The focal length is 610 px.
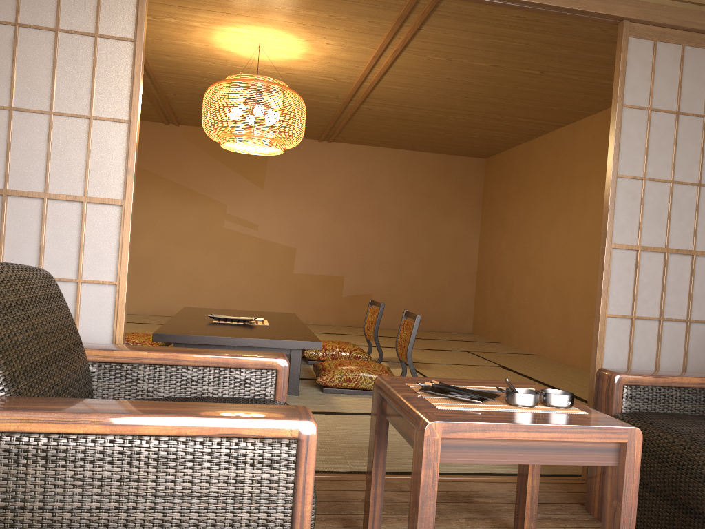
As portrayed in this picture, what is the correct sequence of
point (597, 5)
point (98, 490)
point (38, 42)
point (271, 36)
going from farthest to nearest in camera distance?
point (271, 36), point (38, 42), point (597, 5), point (98, 490)

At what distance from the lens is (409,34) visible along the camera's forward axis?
427cm

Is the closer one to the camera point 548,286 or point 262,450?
point 262,450

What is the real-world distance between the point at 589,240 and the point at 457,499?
4.30 meters

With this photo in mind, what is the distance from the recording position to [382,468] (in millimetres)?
1822

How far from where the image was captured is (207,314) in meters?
4.93

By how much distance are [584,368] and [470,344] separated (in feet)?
5.56

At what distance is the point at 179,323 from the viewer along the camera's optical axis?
415 cm

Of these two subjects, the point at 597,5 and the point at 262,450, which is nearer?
the point at 262,450

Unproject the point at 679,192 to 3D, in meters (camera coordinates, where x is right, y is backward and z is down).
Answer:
(1.97, -3.68, -0.51)

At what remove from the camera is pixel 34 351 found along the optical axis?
1.38 metres

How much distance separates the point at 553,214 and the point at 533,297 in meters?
0.98

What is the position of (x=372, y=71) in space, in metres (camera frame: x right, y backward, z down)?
(0.17, -5.20, -1.75)

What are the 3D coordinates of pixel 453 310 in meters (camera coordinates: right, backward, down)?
(1.43, -8.67, 0.48)

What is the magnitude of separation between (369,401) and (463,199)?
213 inches

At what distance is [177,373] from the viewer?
6.10 ft

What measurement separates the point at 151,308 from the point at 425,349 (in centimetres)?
370

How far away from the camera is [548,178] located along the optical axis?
683cm

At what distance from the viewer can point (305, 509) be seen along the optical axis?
118cm

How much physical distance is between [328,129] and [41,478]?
6.71m

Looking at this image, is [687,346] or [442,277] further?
[442,277]

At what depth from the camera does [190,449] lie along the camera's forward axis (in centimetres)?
114

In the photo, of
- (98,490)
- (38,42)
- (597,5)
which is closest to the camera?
(98,490)
